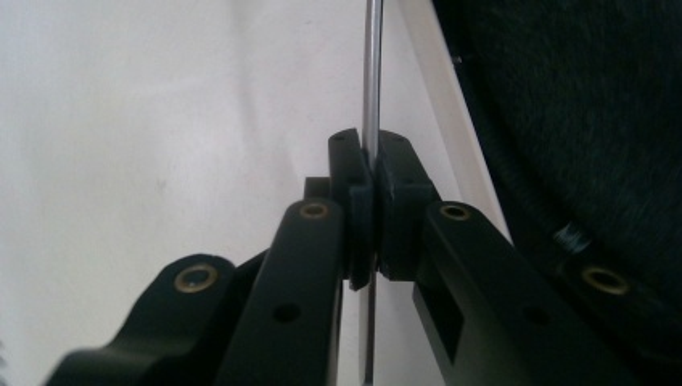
Prompt: Tell me the depth offset from the spot at pixel (174,280) to the spot at pixel (219,160). Answer in a sentence.
Response: Compared with the spot at pixel (174,280), the spot at pixel (219,160) is farther from the lens by 9.0 cm.

Prompt: Now determine: the spot at pixel (367,184) or the spot at pixel (10,240), which is farther from the camera? Answer in a sentence.
Response: Between the spot at pixel (367,184) and the spot at pixel (10,240), the object deeper in the scene is the spot at pixel (10,240).

Prompt: How far away from the viewer does the spot at pixel (568,251) sit? Answer in a sentence.
Response: From where the picture was taken, the spot at pixel (568,251) is about 20.4 cm away.

